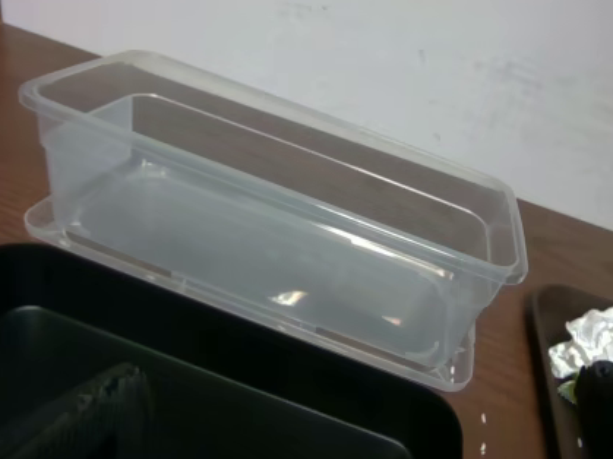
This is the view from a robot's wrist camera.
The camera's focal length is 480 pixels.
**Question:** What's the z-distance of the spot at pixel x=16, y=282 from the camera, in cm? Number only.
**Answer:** 28.5

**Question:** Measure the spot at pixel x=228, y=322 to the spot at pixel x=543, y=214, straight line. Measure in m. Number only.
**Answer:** 0.462

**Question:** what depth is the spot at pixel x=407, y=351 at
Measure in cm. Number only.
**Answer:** 32.7

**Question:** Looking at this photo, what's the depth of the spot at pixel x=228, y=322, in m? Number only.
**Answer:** 0.270

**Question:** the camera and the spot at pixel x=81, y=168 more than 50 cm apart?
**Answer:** no

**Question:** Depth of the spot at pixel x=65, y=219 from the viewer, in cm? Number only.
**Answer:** 36.5

